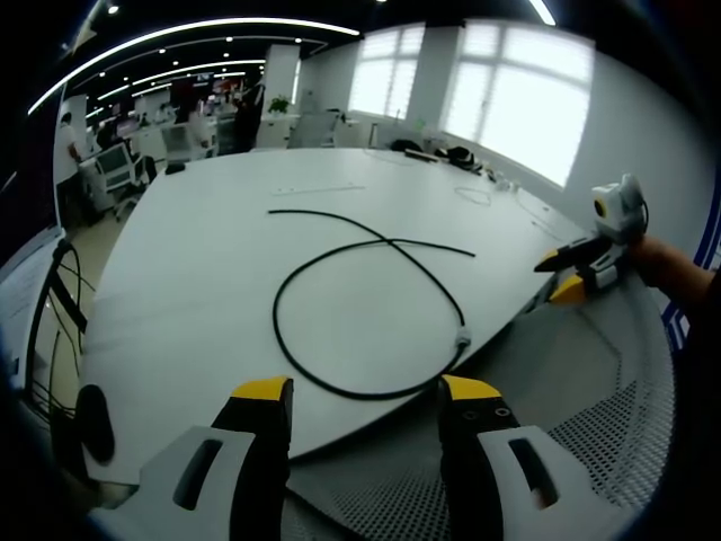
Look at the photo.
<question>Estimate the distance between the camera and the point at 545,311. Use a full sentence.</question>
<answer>In this image, the depth of the point at 545,311 is roughly 30.0 cm.</answer>
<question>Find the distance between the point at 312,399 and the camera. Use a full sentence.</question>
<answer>Measured from the camera, the point at 312,399 is 22.2 cm away.</answer>
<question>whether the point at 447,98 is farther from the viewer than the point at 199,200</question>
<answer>Yes.</answer>
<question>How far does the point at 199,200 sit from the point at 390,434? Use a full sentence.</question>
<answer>The vector from the point at 390,434 to the point at 199,200 has a length of 67.9 cm.</answer>
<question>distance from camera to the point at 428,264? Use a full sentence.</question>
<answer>The estimated depth of the point at 428,264 from the camera is 44.8 cm.</answer>
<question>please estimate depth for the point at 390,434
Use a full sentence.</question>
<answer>The point at 390,434 lies at roughly 20.5 cm from the camera.</answer>
